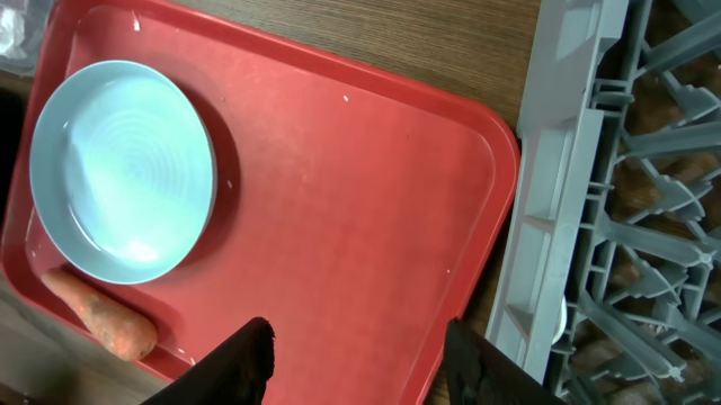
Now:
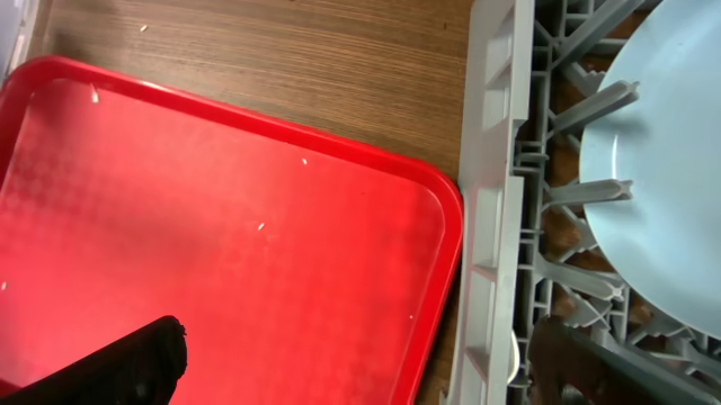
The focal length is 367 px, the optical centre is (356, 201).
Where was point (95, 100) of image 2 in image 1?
[136, 28]
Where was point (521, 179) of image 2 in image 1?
[601, 113]
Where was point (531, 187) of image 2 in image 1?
[605, 135]
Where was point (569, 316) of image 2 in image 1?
[630, 286]
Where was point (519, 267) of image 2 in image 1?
[580, 224]
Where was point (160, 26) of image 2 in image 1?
out of view
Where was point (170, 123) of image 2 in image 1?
[209, 53]
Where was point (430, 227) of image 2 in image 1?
[479, 177]
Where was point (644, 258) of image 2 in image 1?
out of view
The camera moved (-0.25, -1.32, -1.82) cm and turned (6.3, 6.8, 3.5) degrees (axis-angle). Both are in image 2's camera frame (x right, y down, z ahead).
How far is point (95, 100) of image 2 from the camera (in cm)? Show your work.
In image 1: (136, 28)
Lens distortion: small
Without the rotation = (136, 28) rotated by (-6.3, -6.8, -3.5) degrees = (74, 78)
Parallax in y = 78 - 100 = -22 px
Pixels from centre = 78 - 201 = -123 px
Depth = (focal length × move down - pixels from centre × move ahead) / parallax = (367 × (-1.32) - (-123) × (-1.82)) / (-22) = (-484.44 - 223.86) / (-22) = -708.3 / (-22) = 32.2 cm
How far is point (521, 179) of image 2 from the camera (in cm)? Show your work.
In image 1: (601, 113)
Lens distortion: small
Without the rotation = (601, 113) rotated by (-6.3, -6.8, -3.5) degrees = (534, 147)
Parallax in y = 147 - 179 = -32 px
Pixels from centre = 147 - 201 = -54 px
Depth = (focal length × move down - pixels from centre × move ahead) / parallax = (367 × (-1.32) - (-54) × (-1.82)) / (-32) = (-484.44 - 98.28) / (-32) = -582.72 / (-32) = 18.2 cm
